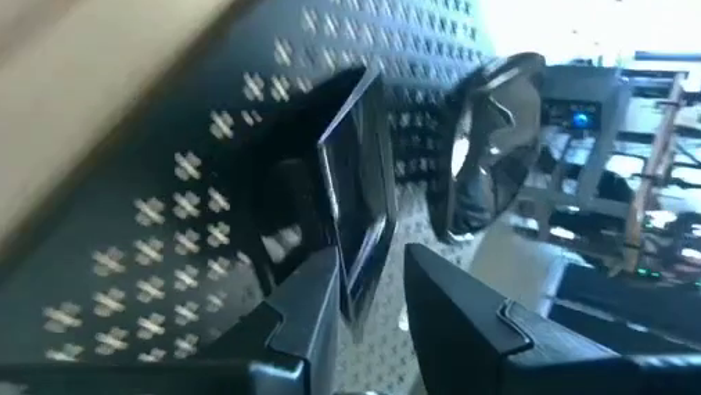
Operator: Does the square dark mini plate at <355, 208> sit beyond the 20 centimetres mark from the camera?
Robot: no
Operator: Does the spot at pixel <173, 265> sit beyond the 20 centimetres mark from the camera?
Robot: no
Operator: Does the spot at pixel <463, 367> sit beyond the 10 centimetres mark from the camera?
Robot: no
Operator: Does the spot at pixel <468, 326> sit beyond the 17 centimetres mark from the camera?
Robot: no
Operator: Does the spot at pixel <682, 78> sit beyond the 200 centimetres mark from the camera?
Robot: yes
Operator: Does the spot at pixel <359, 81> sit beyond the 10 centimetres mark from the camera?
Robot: yes
